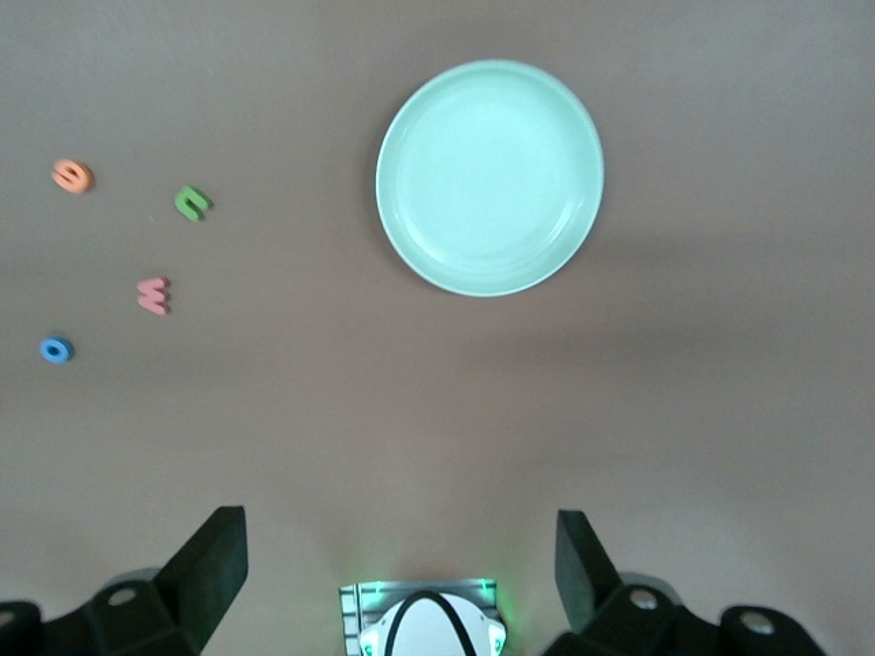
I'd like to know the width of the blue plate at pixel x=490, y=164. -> Around 197 millimetres across.
